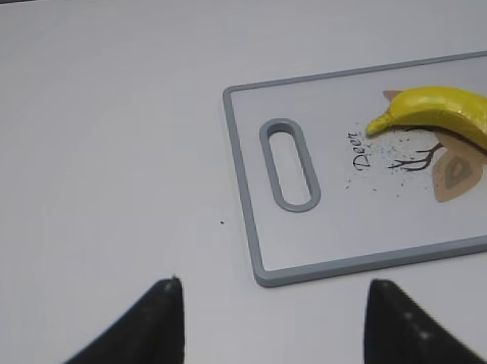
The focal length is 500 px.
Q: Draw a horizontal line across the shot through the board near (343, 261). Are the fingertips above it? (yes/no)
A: No.
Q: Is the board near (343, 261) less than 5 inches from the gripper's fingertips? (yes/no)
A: No.
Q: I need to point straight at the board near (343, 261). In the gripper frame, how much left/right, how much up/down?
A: Right: 2.1 inches; down: 4.2 inches.
